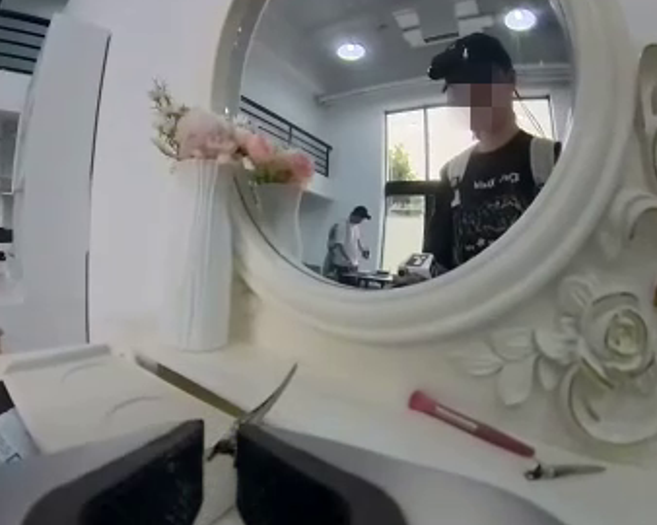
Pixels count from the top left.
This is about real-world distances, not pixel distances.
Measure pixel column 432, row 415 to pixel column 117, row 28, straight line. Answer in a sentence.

The Euclidean distance from pixel column 432, row 415 to pixel column 117, row 28 measures 1453 millimetres.

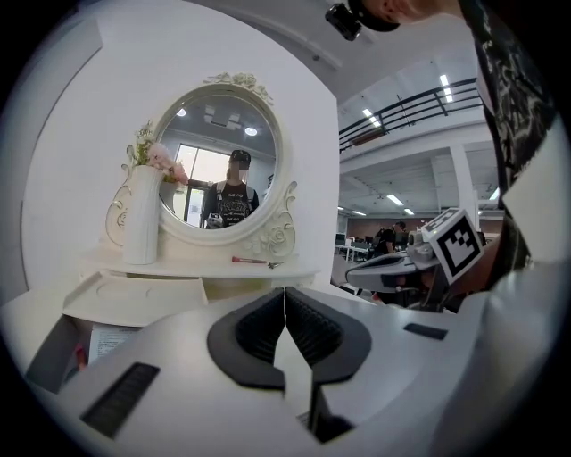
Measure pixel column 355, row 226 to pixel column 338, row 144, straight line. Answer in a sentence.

The Euclidean distance from pixel column 355, row 226 to pixel column 338, row 144 measures 5173 millimetres.

